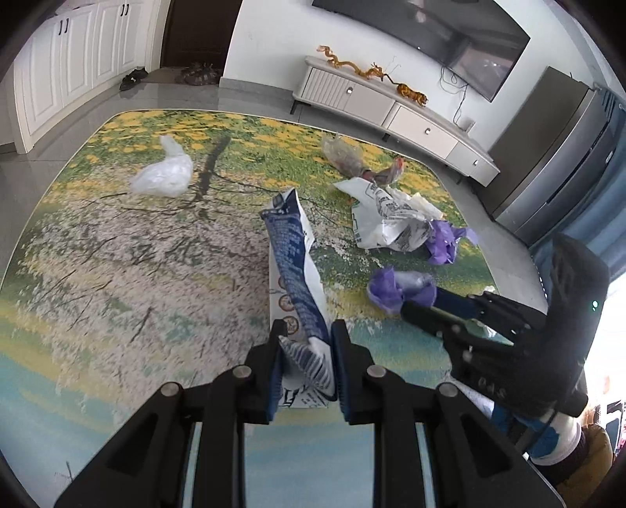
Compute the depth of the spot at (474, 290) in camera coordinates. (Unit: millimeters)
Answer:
249
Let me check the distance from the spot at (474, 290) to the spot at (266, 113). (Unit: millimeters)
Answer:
1531
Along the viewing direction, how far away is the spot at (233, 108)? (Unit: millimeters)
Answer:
1243
